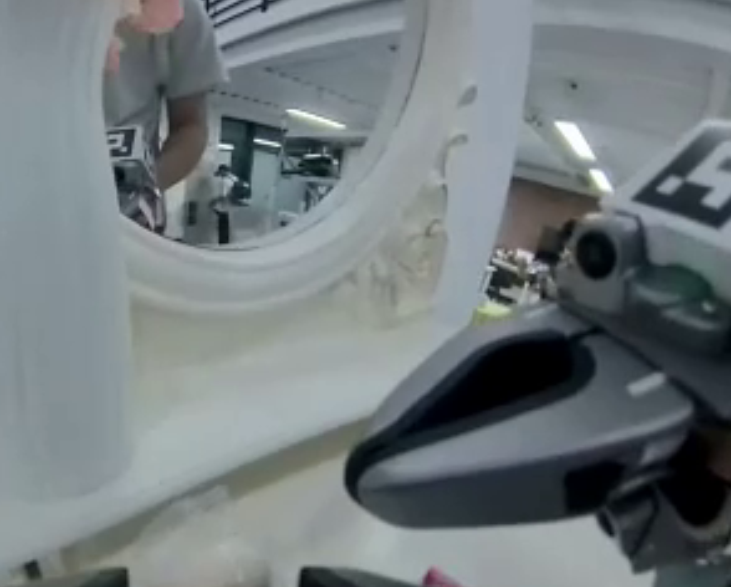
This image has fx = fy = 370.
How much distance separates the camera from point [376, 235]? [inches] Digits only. 16.8
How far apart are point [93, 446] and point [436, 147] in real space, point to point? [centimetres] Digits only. 46.8
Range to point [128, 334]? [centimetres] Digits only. 15.5
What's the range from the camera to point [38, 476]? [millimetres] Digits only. 113
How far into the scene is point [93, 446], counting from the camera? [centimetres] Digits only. 13.2
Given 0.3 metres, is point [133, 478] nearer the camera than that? Yes
